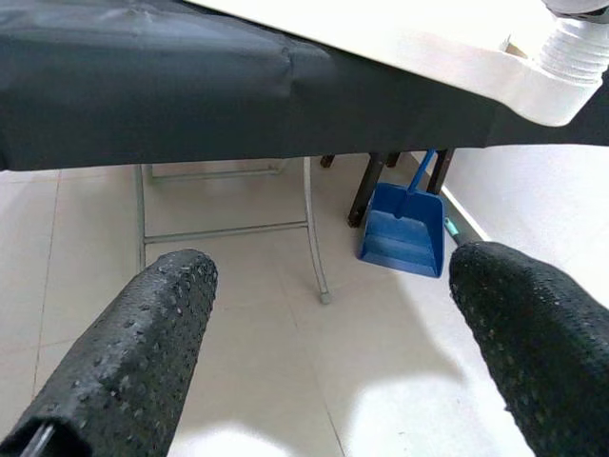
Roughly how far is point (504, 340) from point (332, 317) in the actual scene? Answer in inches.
~33.4 inches.
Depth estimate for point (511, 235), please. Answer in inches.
~42.2 inches.
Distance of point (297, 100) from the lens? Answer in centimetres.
~32.2 centimetres.
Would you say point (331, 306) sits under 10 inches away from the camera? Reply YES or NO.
NO.
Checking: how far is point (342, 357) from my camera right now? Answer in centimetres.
~84.9 centimetres.
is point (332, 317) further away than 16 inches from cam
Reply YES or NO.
YES.
